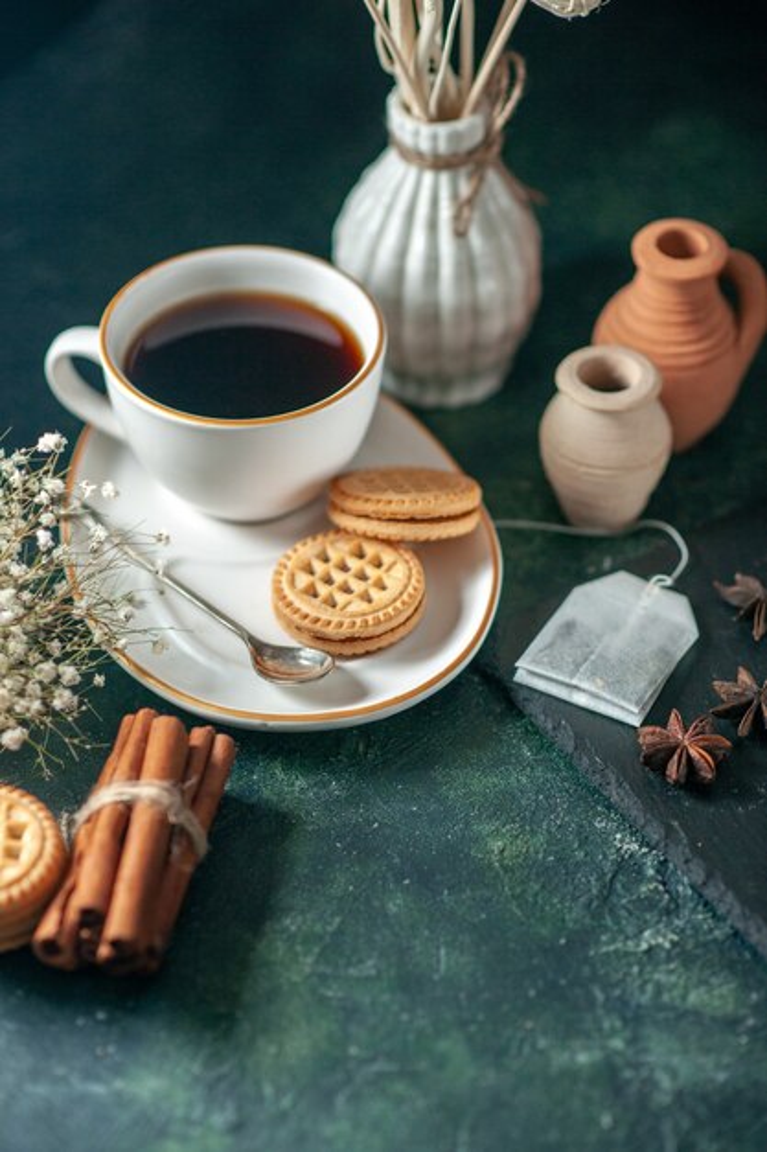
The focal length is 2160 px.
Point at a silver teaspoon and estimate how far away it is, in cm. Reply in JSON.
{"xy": [258, 648], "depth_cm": 72.0}
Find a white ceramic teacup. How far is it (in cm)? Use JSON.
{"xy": [227, 444], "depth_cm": 72.1}
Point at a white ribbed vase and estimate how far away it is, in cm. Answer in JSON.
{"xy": [440, 265], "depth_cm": 79.9}
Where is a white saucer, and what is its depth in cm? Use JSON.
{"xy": [247, 597], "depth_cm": 74.9}
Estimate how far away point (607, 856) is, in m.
0.69
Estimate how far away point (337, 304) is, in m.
0.78
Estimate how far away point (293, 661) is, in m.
0.72
